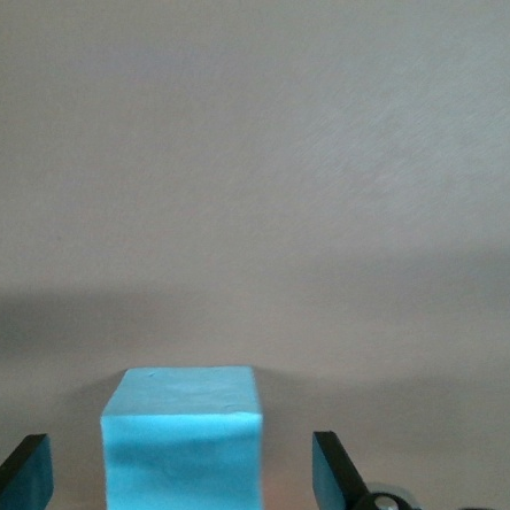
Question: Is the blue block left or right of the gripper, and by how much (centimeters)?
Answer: 0.2 left

